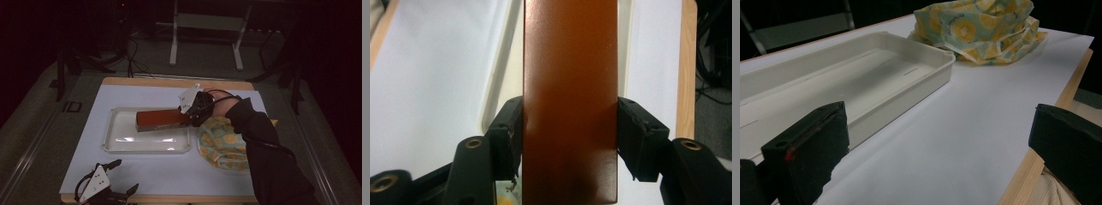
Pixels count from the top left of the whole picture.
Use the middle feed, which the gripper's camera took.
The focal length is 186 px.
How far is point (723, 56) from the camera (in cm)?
122.7
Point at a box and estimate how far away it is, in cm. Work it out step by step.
Position in the image: (569, 98)
Endpoints: (523, 102), (617, 102)
Span in the image = 617 - 523 = 94 px
True span ≈ 4.5 cm
Distance = focal length × true span / span in the image = 186 × 4.5 / 94 = 8.9 cm
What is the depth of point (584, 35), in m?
0.089
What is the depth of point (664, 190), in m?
0.068
